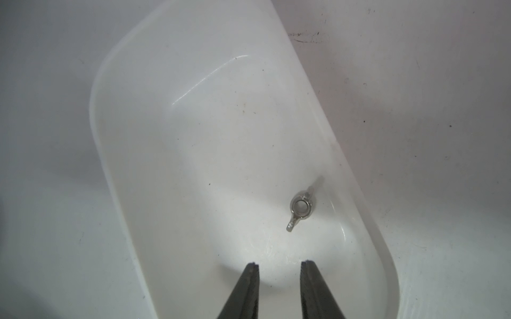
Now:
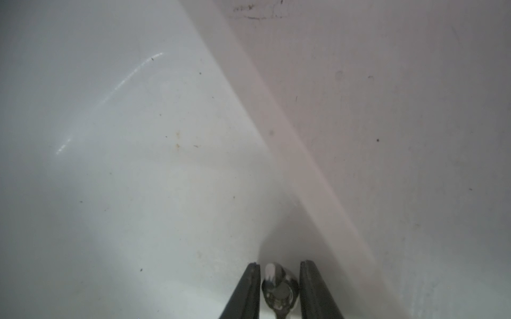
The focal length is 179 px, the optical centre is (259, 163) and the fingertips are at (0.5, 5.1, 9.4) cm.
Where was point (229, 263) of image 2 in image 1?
[265, 185]
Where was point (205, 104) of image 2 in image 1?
[263, 88]
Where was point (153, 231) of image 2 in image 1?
[220, 161]
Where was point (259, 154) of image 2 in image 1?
[291, 122]
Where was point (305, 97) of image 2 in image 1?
[324, 91]
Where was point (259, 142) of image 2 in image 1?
[293, 115]
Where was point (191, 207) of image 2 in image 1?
[245, 148]
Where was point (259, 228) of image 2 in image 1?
[285, 165]
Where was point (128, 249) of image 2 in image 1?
[203, 170]
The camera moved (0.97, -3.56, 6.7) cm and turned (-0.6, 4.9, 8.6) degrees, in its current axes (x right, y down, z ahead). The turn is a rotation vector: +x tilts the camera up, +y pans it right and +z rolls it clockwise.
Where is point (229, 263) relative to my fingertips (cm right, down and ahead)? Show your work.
Same point in image 1: (265, 185)
Lens distortion: small
With the camera's turn undone = (265, 185) rotated by (0.6, -4.9, -8.6) degrees = (253, 183)
Shift in y = 183 − 263 = -80 px
Pixels from centre = 183 − 163 = 20 px
Depth = (focal length × move down − pixels from centre × move ahead) ÷ shift = (179 × (-3.56) − 20 × 6.7) ÷ (-80) = (-637.24 − 134) ÷ (-80) = -771.24 ÷ (-80) = 9.6 cm
Right of the camera ≈ -1.6 cm
Down from the camera ≈ 5.0 cm
From the fingertips = (right, down, depth) − fingertips = (-1.6, 5.0, 9.6) − (0.5, 5.1, 9.4) = (-2.1, -0.1, 0.2) cm
Between the fingers? maybe
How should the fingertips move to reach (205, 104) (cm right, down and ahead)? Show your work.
Same point in image 1: (263, 88)
Lens distortion: small
With the camera's turn undone = (263, 88) rotated by (0.6, -4.9, -8.6) degrees = (236, 87)
Shift in x = 236 − 205 = 31 px
Pixels from centre = 236 − 259 = -23 px
Depth = (focal length × move right − pixels from centre × move ahead) ÷ shift = (179 × 0.97 − (-23) × 6.7) ÷ 31 = (173.63 − (-154.1)) ÷ 31 = 327.73 ÷ 31 = 10.6 cm
Right of the camera ≈ -3.2 cm
Down from the camera ≈ -3.2 cm
From the fingertips = (right, down, depth) − fingertips = (-3.2, -3.2, 10.6) − (0.5, 5.1, 9.4) = (-3.7, -8.3, 1.2) cm
Between the fingers? no
